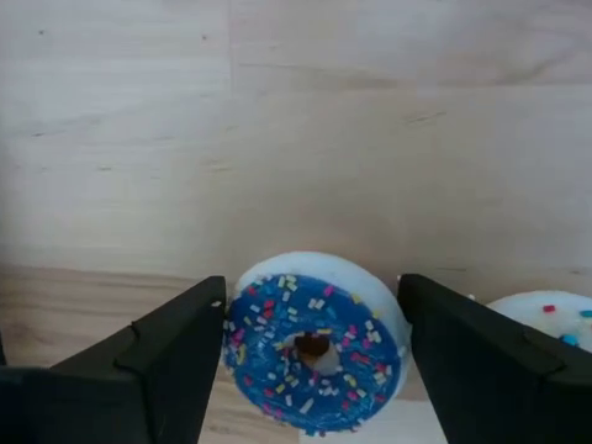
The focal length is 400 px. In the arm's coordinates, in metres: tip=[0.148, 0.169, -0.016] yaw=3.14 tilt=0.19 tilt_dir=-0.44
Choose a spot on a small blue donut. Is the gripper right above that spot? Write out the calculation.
Small blue donut: pixel (313, 350)
Where the gripper would land: (318, 296)
Gap right in the image ≈ 0.000 m
Gap up in the image ≈ -0.010 m
Image right, in the arm's axes = (cos(yaw), sin(yaw)) = (cos(3.14), sin(3.14)) = (-1.000, 0.002)
Image up, in the arm's axes = (-sin(yaw), cos(yaw)) = (-0.002, -1.000)
Move = gap right · image right + gap up · image up = 0.000 · (-1.000, 0.002) + (-0.010) · (-0.002, -1.000) = (0.000, 0.010) m
Goal = tip + move = (0.148, 0.169) + (0.000, 0.010) = (0.148, 0.179) m
Distance to move = √(0.000² + 0.010²) = 0.010 m
Lined up (within 0.02 m)? 0.010 < 0.02, so yes
